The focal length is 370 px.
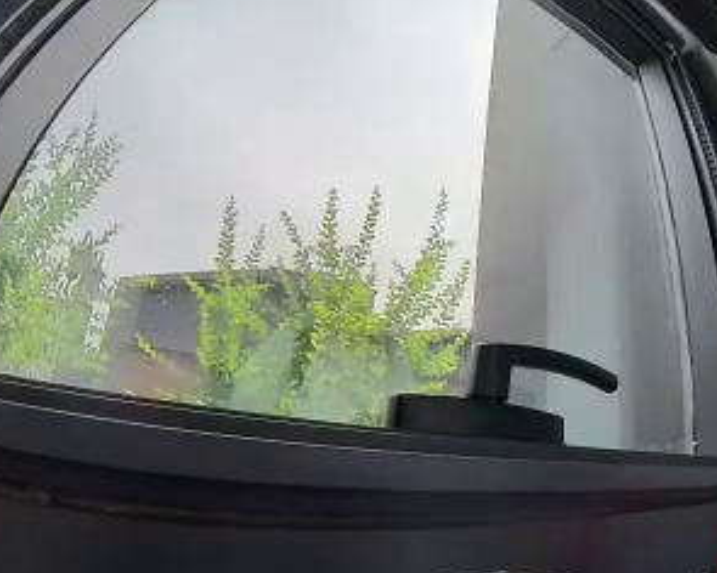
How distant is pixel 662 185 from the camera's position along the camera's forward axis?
1.471 feet

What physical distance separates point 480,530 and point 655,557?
148 mm

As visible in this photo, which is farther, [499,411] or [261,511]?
[499,411]

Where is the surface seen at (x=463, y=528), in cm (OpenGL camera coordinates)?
(3.7, -9.9, -12.6)

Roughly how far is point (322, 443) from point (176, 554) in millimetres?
68

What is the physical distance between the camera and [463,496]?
124 millimetres

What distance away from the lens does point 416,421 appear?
0.177 meters

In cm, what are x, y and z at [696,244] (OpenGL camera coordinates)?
(42.1, 8.8, -35.5)

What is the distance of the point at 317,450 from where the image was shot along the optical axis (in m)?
0.122

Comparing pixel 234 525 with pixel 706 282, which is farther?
pixel 706 282

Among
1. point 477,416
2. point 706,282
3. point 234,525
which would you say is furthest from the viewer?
point 706,282

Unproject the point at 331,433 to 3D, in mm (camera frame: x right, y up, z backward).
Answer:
(-13, -59, -148)

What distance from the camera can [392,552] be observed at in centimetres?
12.0

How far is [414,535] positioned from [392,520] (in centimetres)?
1.2

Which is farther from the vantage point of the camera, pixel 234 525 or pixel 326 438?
pixel 326 438

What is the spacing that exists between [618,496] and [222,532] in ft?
0.637

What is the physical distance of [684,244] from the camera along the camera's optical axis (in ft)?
1.234

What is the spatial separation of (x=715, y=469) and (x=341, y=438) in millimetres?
287

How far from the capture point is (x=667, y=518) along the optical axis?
0.479 ft

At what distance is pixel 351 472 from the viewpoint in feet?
0.396

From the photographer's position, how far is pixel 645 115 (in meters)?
0.530

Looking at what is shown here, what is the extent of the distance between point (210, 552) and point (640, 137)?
80.9cm

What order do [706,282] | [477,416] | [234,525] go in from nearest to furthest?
1. [234,525]
2. [477,416]
3. [706,282]
